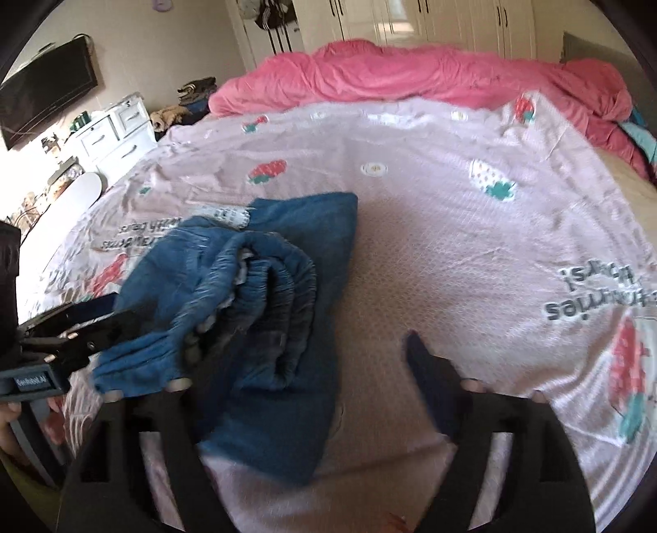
### Between the surface at (173, 178) and the surface at (313, 446), which is at greater depth?
the surface at (173, 178)

### Give me the depth of the surface at (355, 293).
184 millimeters

### Which one's further back, the surface at (210, 310) or the surface at (361, 257)?
the surface at (361, 257)

